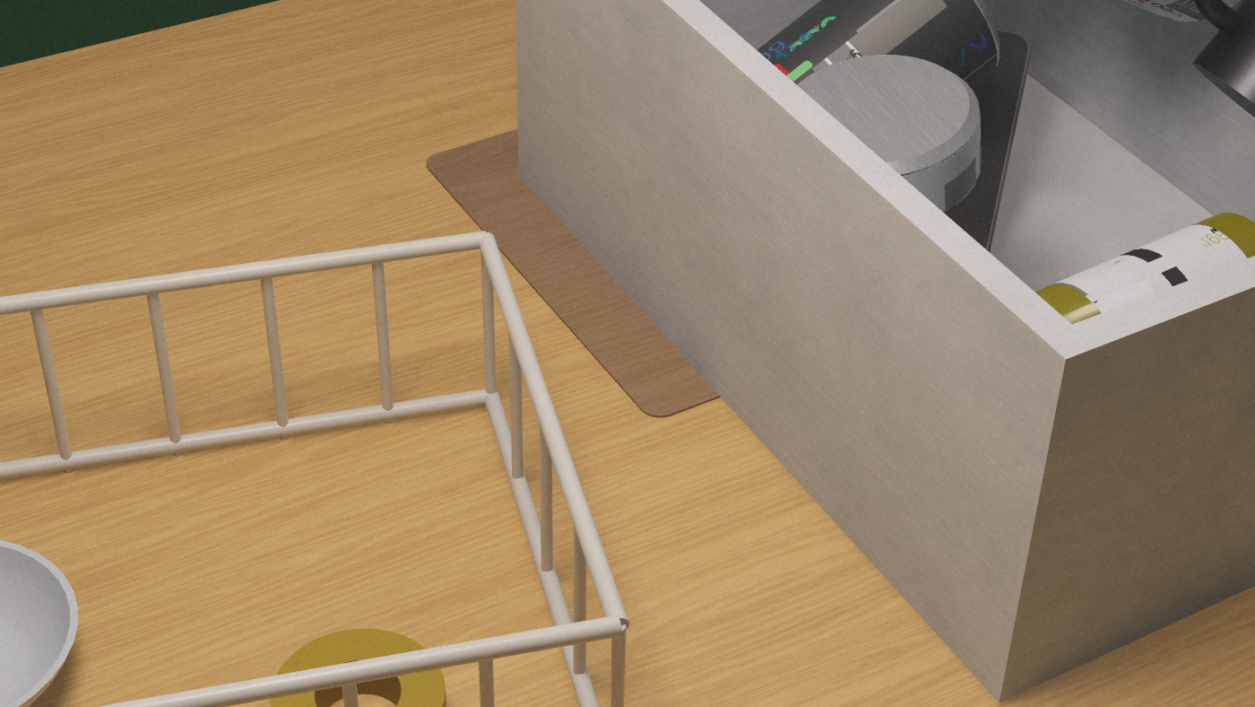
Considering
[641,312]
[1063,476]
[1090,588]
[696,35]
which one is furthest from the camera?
[641,312]

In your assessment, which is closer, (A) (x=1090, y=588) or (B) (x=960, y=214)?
(A) (x=1090, y=588)

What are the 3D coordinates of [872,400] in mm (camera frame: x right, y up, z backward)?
(95, -18, -819)

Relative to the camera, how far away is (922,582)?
2.715ft

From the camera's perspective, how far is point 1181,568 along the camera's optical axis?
2.674ft

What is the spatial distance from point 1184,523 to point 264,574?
0.362m

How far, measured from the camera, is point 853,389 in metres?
0.829

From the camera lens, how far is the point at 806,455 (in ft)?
2.896

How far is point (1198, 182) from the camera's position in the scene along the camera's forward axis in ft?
3.445

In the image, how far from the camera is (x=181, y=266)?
39.69 inches

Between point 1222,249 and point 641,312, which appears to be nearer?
point 1222,249

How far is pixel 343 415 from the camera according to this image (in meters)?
0.915

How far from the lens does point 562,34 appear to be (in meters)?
0.970

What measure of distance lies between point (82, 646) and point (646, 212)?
311mm

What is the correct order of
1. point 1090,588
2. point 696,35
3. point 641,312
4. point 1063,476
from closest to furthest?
point 1063,476 → point 1090,588 → point 696,35 → point 641,312

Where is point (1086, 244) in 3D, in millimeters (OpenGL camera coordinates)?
(224, 53, -1028)

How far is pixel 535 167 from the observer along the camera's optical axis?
3.436 feet

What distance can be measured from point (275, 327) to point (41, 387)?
0.438ft

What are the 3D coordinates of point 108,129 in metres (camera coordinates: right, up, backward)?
(-0.270, 0.117, -1.098)

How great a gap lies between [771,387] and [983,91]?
23.5 centimetres

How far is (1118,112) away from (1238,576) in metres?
0.326

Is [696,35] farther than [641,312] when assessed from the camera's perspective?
No

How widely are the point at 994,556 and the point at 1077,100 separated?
0.414 m
